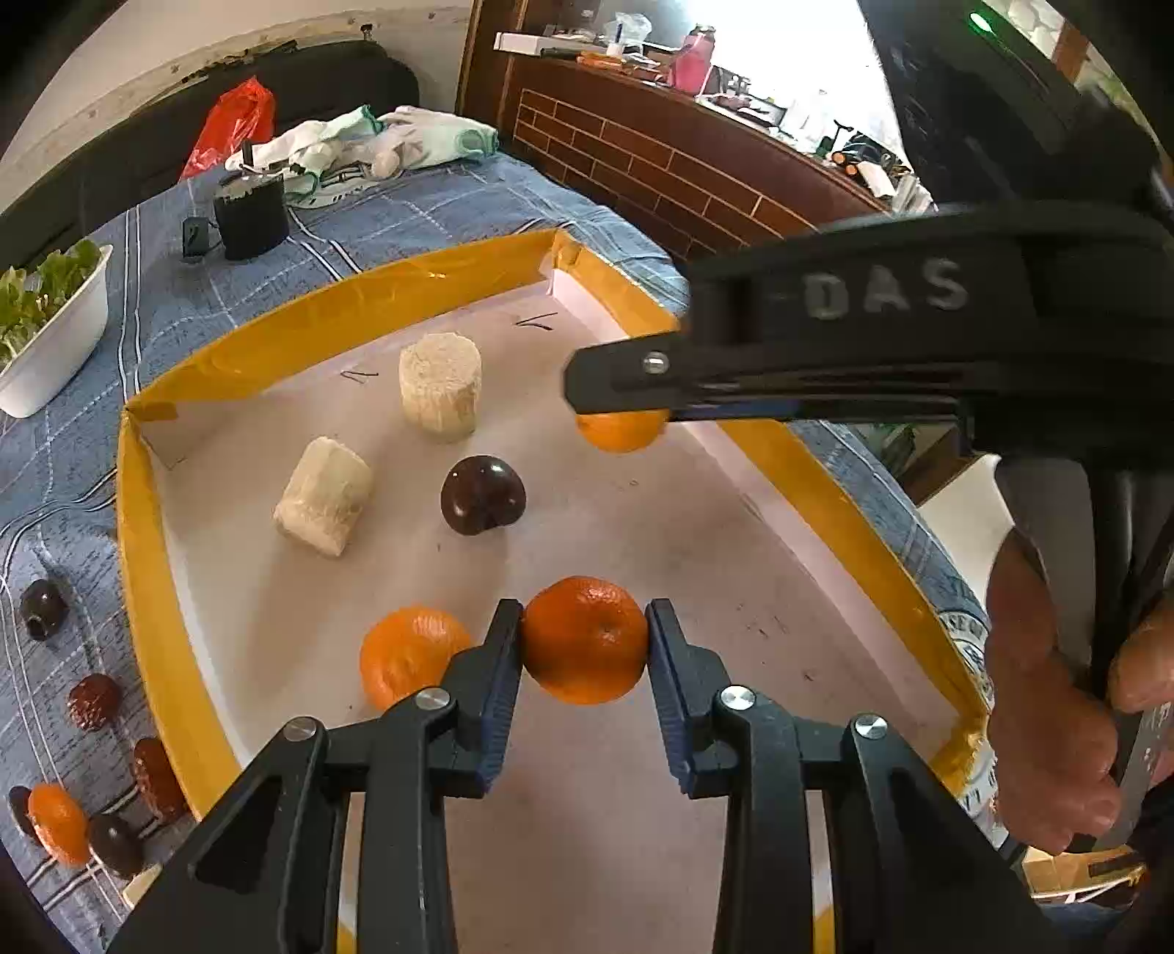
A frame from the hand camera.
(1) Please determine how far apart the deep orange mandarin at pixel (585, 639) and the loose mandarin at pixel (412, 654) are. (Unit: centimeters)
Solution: I get 4.9 centimeters.
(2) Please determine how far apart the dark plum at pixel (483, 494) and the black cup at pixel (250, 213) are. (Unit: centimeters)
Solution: I get 28.4 centimeters.
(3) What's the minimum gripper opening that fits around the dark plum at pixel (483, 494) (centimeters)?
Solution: The dark plum at pixel (483, 494): about 2.9 centimeters.
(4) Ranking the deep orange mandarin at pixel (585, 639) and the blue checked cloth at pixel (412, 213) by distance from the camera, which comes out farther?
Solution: The blue checked cloth, by depth.
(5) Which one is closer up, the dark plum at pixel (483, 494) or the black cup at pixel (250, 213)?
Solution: The dark plum is nearer.
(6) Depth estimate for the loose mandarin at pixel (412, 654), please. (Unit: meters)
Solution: Roughly 0.110 meters from the viewpoint.
